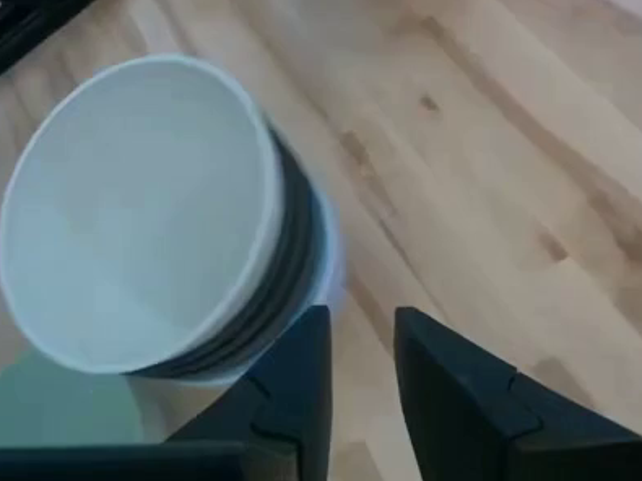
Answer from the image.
[INFO] the white bowl at (143,200) width estimate: 14.3 centimeters
